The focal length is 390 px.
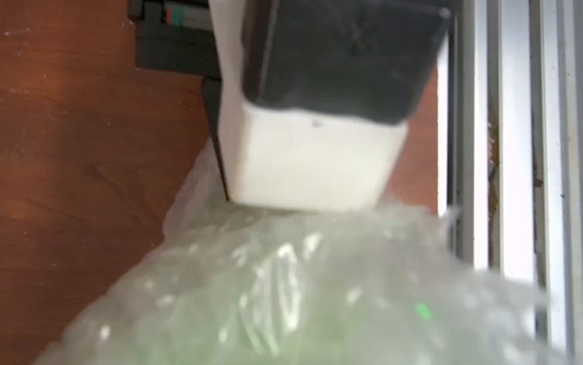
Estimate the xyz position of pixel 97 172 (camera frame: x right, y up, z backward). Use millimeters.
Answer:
(-105, 5, -205)

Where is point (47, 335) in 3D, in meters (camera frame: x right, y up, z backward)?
(-0.125, -0.073, -0.195)

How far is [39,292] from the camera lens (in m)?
0.196

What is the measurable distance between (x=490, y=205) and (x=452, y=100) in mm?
66

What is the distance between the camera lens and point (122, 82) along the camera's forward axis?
212mm

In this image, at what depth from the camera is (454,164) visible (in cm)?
25.6

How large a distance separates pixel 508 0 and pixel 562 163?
105 millimetres

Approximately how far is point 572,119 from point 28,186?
1.067ft

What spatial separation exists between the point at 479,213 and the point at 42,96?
0.261 m

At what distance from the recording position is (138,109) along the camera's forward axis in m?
0.212

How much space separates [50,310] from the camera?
0.196 metres

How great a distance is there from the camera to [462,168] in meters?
0.256

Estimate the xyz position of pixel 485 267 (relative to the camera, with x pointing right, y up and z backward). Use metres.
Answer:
(0.114, -0.046, -0.245)

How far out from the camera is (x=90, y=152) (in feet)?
0.674

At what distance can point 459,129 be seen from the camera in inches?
10.18

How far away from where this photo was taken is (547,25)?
26.8 centimetres
